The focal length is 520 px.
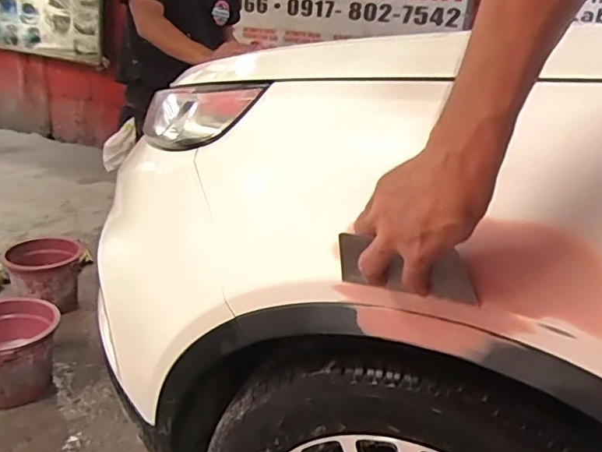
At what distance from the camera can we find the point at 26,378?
125.0 centimetres

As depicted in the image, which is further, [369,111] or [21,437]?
[21,437]

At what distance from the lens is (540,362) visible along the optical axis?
1.693ft

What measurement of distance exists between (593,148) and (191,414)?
679mm

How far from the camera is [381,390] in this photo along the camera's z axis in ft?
2.131

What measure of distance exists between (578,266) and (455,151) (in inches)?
7.79

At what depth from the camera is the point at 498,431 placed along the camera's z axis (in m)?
0.609

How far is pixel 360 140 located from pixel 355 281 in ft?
0.596

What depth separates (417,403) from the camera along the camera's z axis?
632 millimetres

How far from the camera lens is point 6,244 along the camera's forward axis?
6.391 feet

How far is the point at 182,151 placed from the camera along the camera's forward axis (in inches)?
32.26

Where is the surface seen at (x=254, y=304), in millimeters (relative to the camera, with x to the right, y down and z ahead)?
(-59, 99, 655)

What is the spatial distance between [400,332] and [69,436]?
996 millimetres

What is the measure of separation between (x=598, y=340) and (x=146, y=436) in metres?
0.737

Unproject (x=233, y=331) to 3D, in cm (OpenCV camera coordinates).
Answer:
(-9.0, 13.9, 68.4)

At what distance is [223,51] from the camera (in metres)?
1.281

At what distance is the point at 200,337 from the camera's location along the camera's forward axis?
0.722 m

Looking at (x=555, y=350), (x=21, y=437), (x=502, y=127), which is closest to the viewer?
(x=502, y=127)

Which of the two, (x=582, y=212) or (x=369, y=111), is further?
(x=369, y=111)

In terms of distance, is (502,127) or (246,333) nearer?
(502,127)

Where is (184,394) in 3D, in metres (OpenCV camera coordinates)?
(-0.177, 0.256, 0.783)

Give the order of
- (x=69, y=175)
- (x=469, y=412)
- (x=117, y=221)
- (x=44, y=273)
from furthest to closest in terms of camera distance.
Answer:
(x=69, y=175), (x=44, y=273), (x=117, y=221), (x=469, y=412)

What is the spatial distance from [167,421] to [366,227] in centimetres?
52.3
